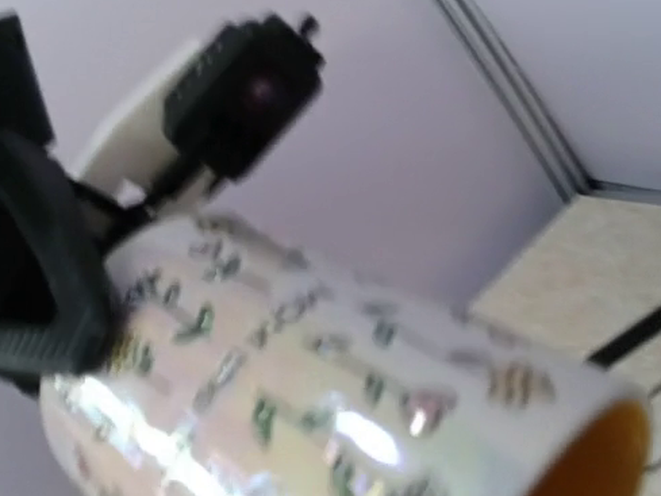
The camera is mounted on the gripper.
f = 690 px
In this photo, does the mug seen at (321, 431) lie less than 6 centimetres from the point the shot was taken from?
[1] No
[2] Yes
1
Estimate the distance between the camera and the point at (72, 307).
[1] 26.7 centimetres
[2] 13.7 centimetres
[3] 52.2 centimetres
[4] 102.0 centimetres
2
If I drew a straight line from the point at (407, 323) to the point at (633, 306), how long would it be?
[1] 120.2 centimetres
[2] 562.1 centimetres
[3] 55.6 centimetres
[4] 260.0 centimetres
3
